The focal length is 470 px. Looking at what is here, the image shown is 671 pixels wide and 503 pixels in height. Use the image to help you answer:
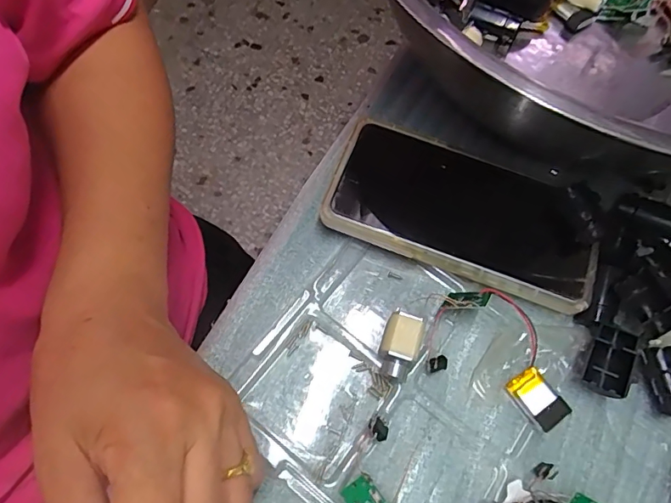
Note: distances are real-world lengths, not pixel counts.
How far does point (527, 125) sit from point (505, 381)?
147 millimetres

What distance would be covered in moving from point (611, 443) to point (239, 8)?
146.8cm

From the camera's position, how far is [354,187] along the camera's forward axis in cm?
32.6

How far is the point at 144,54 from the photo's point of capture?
30.5 centimetres

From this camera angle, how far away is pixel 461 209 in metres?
0.319

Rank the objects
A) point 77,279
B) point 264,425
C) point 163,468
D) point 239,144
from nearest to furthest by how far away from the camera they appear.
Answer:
1. point 163,468
2. point 77,279
3. point 264,425
4. point 239,144

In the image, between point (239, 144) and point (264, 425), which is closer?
point (264, 425)

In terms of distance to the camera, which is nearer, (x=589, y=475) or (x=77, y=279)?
(x=77, y=279)

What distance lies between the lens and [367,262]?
0.296m

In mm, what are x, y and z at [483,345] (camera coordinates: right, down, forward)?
(86, 55, 276)

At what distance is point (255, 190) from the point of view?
113.4 centimetres

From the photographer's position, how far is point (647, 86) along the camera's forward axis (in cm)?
36.9

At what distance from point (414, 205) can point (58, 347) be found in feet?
0.743

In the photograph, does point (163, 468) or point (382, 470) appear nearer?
point (163, 468)

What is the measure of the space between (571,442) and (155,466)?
0.216 metres

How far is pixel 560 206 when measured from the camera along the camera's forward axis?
29.5 centimetres

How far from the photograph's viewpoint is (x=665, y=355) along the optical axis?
275mm

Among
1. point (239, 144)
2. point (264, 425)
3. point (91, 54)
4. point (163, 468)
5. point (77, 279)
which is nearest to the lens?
point (163, 468)

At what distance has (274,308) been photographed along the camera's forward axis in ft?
0.910

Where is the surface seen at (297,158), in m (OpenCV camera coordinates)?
(-0.095, -0.235, 1.196)

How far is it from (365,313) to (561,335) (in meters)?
0.114

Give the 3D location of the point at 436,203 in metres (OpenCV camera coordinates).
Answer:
(0.069, -0.033, 0.323)
